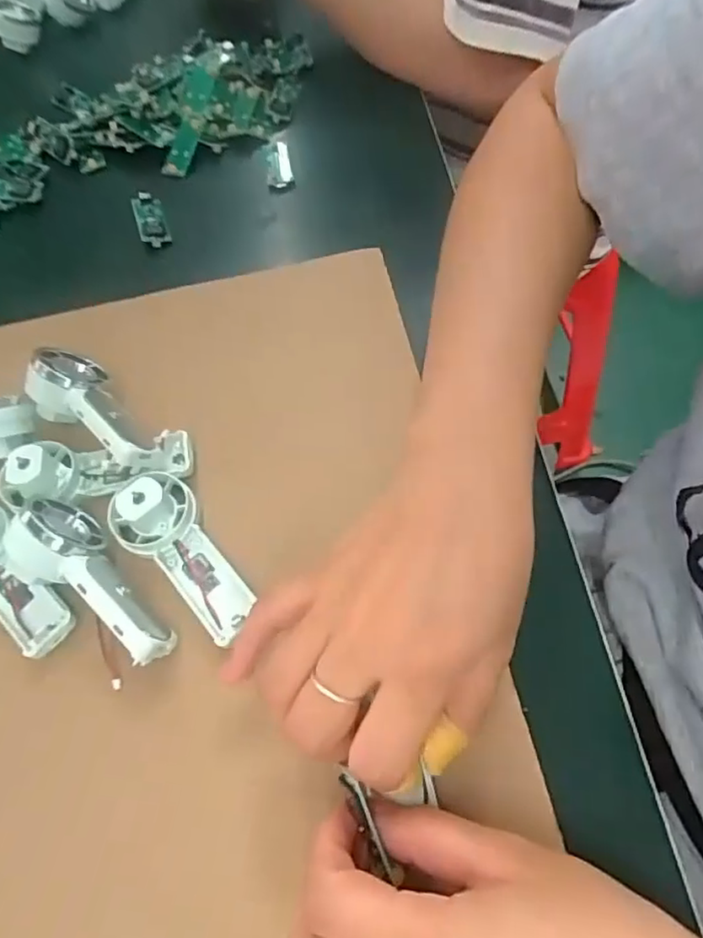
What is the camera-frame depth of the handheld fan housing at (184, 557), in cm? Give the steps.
Edges: (125, 486), (248, 614)
Physical span across the view ≈ 8.1 cm
Span in pixels = √((248 − 125)² + (614 − 486)²) = 178 px
Focal length ≈ 610 px
Distance = focal length × physical span ÷ span in pixels = 610 × 8.1 ÷ 178 = 27.8 cm
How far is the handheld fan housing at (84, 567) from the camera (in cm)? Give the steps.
Edges: (10, 519), (176, 640)
Physical span across the view ≈ 9.0 cm
Span in pixels = √((176 − 10)² + (640 − 519)²) = 205 px
Distance = focal length × physical span ÷ span in pixels = 610 × 9.0 ÷ 205 = 26.8 cm
